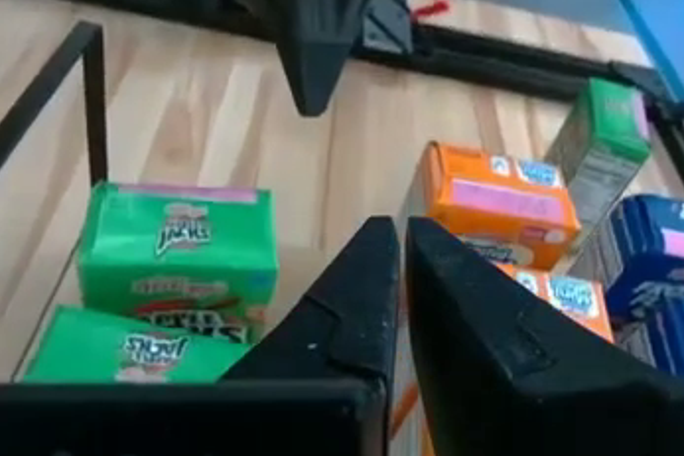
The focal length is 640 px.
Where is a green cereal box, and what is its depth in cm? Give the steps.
Pixel: (178, 247)
Endpoints: (79, 258), (276, 267)
Size in pixels = √((276 - 79)² + (267 - 258)²) = 197 px
Actual size ≈ 7.2 cm
Distance = focal length × actual size / size in pixels = 640 × 7.2 / 197 = 23.4 cm
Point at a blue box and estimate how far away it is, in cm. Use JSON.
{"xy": [673, 247], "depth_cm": 30.1}
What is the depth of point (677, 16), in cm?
311.0
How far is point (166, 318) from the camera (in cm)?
25.6
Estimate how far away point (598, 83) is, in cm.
48.8
